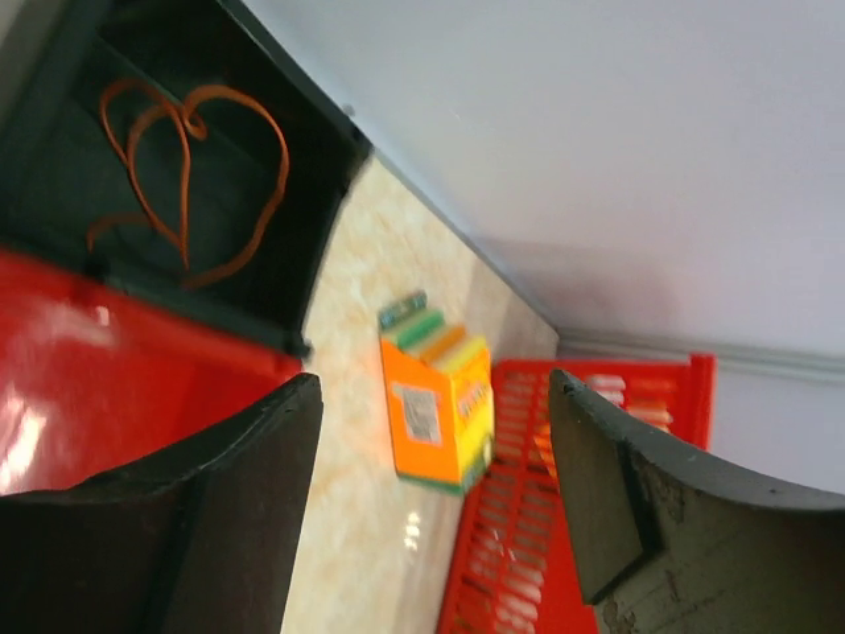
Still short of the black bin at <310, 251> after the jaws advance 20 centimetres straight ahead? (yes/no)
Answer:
No.
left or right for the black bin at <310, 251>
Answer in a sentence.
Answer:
From the hand's current position, the black bin at <310, 251> is to the left.
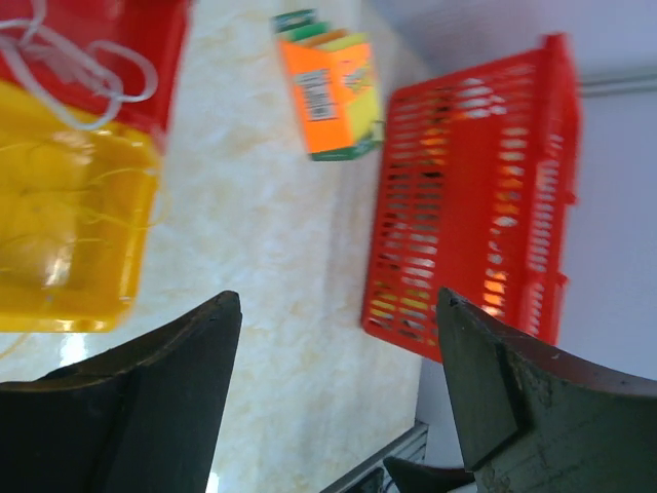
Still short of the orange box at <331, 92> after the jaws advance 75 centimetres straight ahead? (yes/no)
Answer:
No.
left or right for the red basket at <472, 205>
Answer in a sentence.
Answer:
From the hand's current position, the red basket is to the right.
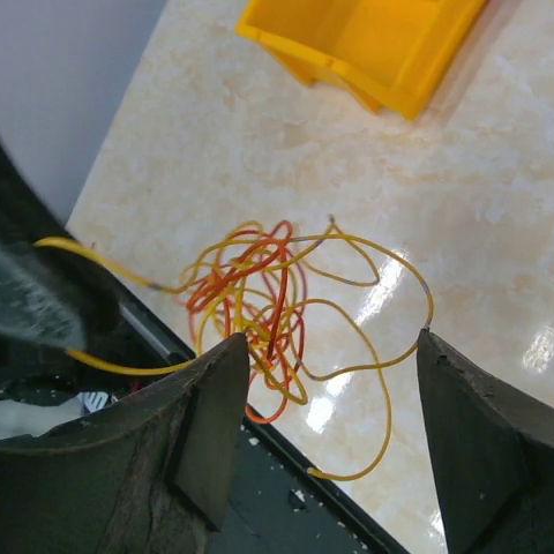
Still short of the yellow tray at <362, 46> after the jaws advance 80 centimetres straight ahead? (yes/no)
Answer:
No.
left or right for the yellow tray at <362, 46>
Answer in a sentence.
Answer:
From the hand's current position, the yellow tray at <362, 46> is to the right.
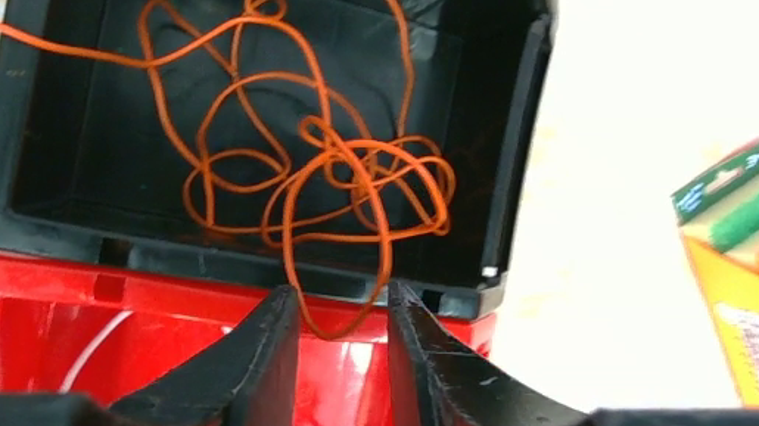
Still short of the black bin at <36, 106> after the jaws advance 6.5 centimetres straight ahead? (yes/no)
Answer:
No.
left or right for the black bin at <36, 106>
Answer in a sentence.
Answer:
From the hand's current position, the black bin at <36, 106> is to the left.
